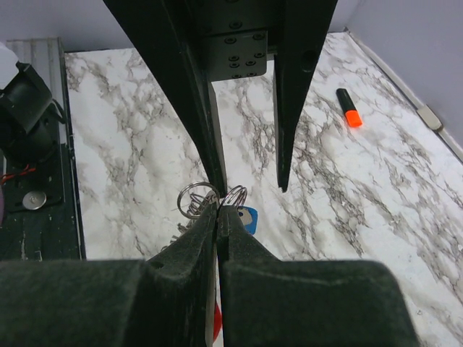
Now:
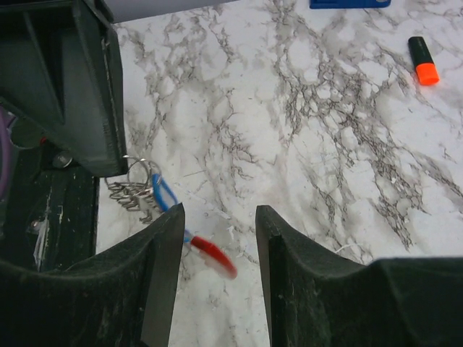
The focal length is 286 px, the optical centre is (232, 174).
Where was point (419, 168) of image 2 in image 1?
[359, 193]
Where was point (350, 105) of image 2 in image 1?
[303, 142]
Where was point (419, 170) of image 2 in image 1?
[359, 194]
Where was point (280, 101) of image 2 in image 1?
[247, 138]
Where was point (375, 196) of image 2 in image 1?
[332, 217]
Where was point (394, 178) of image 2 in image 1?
[343, 202]
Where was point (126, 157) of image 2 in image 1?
moved
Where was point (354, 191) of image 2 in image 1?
[317, 214]
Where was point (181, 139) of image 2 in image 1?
[162, 174]
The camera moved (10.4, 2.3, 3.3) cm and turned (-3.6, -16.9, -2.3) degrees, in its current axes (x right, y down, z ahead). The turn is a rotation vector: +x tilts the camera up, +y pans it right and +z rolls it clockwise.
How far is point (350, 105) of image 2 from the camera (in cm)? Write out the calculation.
Same point in image 1: (303, 142)
Lens distortion: small
Without the rotation = (303, 142) rotated by (3.6, 16.9, 2.3) degrees = (406, 123)
Shift in x = 406 - 350 = 56 px
Pixels from centre = 406 - 232 = 174 px
Depth = (focal length · move right - pixels from centre · move ahead) / shift = (286 · 10.4 - 174 · 3.3) / 56 = (2974.4 - 574.2) / 56 = 2400.2 / 56 = 42.9 cm
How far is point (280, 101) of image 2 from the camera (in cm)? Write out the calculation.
Same point in image 1: (247, 138)
Lens distortion: small
Without the rotation = (247, 138) rotated by (3.6, 16.9, 2.3) degrees = (338, 119)
Shift in x = 338 - 280 = 58 px
Pixels from centre = 338 - 232 = 106 px
Depth = (focal length · move right - pixels from centre · move ahead) / shift = (286 · 10.4 - 106 · 3.3) / 58 = (2974.4 - 349.8) / 58 = 2624.6 / 58 = 45.3 cm
